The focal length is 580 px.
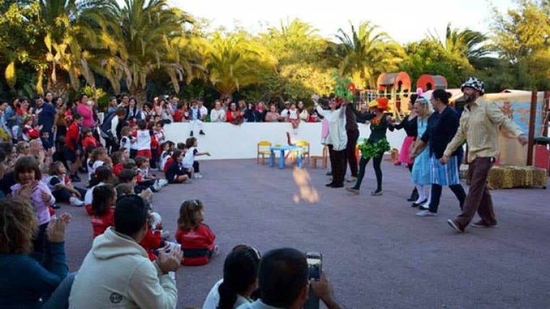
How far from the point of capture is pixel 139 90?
25297mm

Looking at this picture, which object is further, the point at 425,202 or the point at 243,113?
the point at 243,113

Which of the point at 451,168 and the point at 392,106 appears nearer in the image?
the point at 451,168

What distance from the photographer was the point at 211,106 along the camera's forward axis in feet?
109

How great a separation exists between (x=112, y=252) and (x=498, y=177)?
10.8 meters

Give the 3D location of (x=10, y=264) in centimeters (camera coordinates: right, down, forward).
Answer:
(-146, 61, 322)

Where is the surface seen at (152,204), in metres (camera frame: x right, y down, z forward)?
(-2.09, 0.85, 9.95)

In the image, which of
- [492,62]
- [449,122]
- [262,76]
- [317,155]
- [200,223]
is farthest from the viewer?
[492,62]

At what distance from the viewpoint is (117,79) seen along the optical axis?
22484 millimetres

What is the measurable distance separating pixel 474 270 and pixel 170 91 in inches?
1081

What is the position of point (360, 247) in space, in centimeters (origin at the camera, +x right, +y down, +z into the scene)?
(103, 112, 703)

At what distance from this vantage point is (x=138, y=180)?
10.7 metres

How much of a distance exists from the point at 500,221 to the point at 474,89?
220cm

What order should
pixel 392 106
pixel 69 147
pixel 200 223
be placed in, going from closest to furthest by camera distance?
pixel 200 223
pixel 69 147
pixel 392 106

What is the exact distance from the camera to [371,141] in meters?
10.7

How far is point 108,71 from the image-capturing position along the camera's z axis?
71.5 ft

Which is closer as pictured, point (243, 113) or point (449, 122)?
point (449, 122)

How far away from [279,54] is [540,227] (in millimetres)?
28312

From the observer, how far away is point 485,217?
26.6 feet

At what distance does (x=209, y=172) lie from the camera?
15203 mm

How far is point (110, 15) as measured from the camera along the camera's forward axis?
2278 centimetres

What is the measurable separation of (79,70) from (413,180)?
590 inches

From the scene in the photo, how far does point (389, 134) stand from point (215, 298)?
17.5 m
